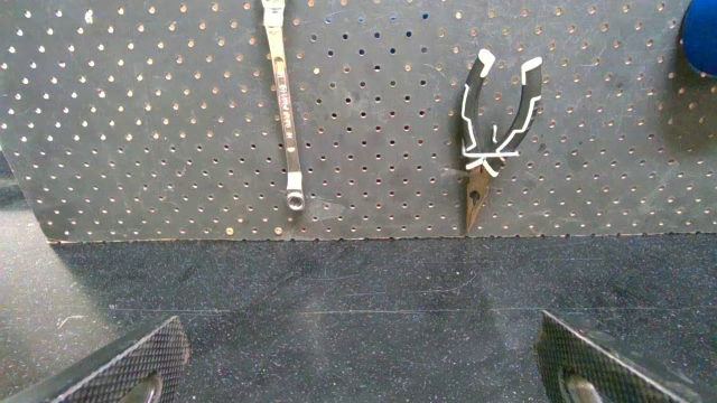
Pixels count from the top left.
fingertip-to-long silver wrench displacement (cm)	left by 7.1, then up by 4.6, then forward by 23.3
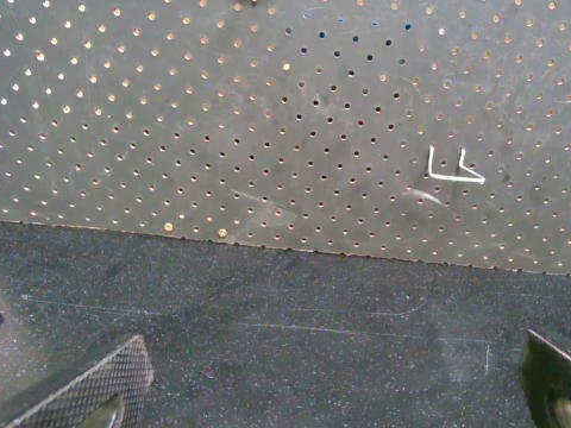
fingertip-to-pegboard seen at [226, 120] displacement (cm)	left by 9.9, then up by 0.1, then forward by 24.8
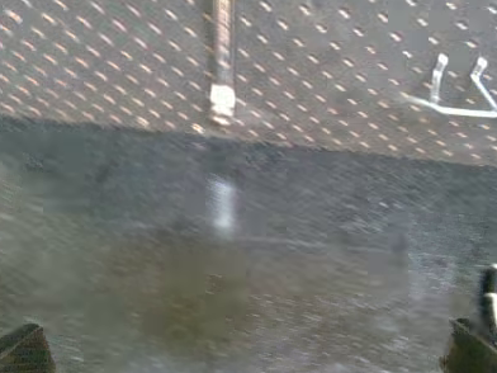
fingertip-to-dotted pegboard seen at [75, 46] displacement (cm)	left by 14.1, then up by 3.9, then forward by 25.4
